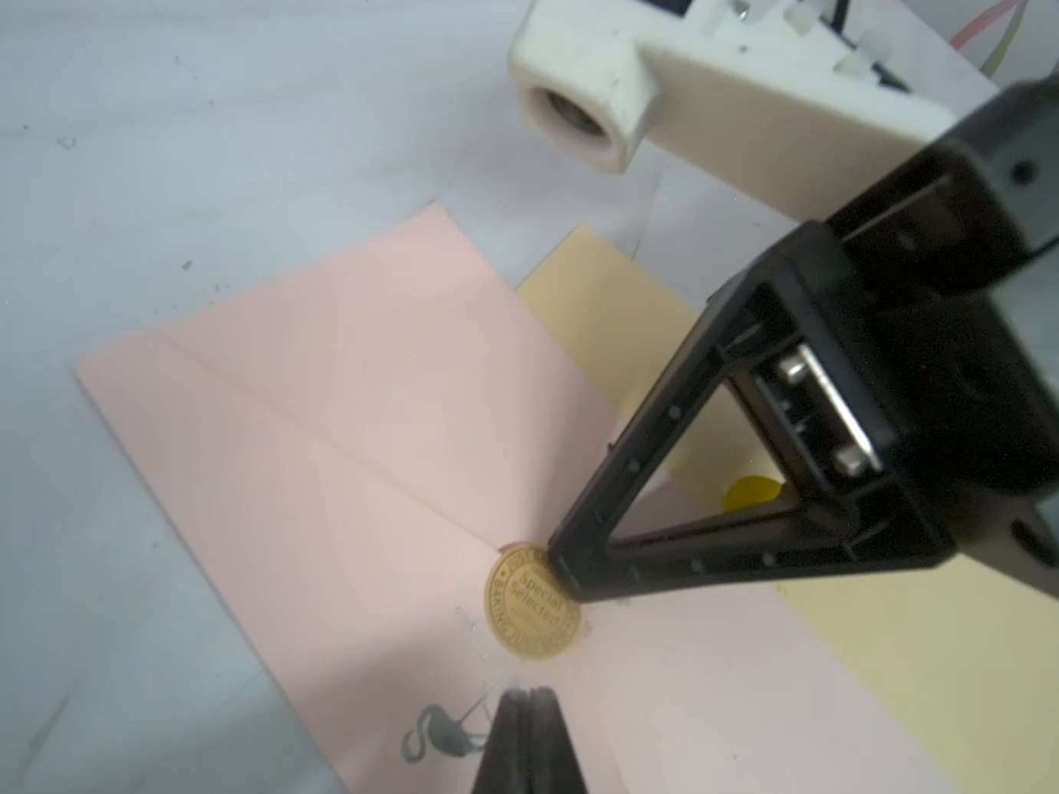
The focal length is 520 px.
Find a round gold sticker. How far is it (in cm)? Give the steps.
Pixel: (532, 612)
Edge pixels: (490, 627), (559, 584)
Size in the image = √((559 - 490)² + (627 - 584)²) = 81 px
Physical size ≈ 2.0 cm
Distance = focal length × physical size / size in the image = 520 × 2.0 / 81 = 12.8 cm
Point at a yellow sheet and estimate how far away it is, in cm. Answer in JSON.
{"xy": [992, 718], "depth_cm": 15.5}
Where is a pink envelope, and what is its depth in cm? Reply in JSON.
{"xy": [358, 427], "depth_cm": 13.5}
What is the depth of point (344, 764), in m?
0.10
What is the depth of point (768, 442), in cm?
11.5
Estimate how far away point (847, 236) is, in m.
0.10
